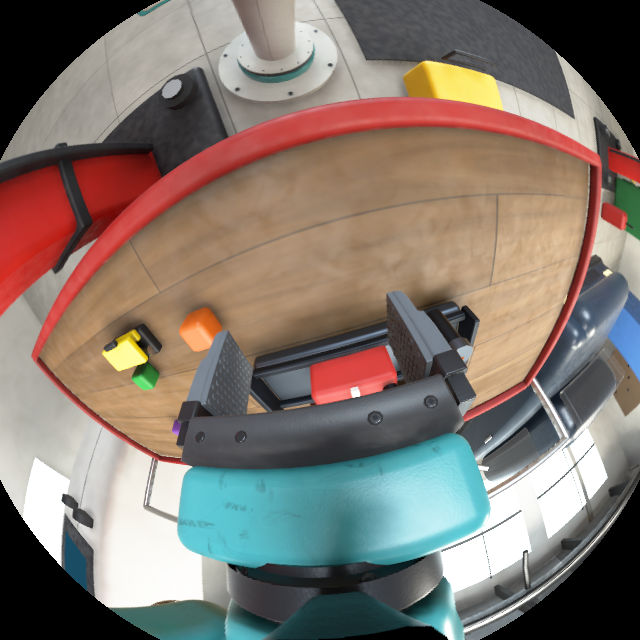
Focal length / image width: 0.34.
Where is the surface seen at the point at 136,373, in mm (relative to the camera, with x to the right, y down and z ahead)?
(-316, 92, 268)

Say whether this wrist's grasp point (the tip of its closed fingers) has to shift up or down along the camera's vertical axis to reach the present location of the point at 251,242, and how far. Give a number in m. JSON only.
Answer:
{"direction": "up", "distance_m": 0.088}

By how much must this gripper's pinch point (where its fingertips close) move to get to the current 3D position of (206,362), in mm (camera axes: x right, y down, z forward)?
(-55, 13, -29)

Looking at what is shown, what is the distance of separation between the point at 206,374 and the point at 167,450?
37.51 inches

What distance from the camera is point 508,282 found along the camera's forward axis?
25.4cm

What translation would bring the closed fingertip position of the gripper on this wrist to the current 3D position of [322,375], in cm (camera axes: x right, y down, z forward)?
(0.8, 5.5, 11.5)

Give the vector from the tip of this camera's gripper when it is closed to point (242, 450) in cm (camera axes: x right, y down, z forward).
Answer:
(-1.9, 3.1, -7.5)

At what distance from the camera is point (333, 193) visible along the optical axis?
17.8 centimetres

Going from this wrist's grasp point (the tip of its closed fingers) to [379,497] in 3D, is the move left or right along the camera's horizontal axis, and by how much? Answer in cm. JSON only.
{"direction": "right", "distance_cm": 2.0}

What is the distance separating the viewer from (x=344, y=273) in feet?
0.762

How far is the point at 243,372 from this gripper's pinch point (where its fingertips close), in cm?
5.0

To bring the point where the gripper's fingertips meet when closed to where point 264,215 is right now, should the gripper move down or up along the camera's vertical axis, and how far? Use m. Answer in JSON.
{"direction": "up", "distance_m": 0.110}

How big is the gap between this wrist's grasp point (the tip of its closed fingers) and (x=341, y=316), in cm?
14.2

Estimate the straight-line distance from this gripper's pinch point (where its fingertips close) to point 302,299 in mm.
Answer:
123

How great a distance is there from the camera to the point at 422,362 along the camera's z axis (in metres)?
0.080

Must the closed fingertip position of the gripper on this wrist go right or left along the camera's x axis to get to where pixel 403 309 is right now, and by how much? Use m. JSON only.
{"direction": "right", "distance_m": 0.047}

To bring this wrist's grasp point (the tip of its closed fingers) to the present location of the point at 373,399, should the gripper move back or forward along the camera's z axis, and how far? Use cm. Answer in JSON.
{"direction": "back", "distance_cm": 6.9}

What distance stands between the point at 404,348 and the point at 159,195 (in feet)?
0.736

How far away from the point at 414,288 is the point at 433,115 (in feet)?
0.655

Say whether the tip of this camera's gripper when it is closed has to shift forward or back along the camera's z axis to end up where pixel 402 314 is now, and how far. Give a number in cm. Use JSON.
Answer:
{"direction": "back", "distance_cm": 3.2}
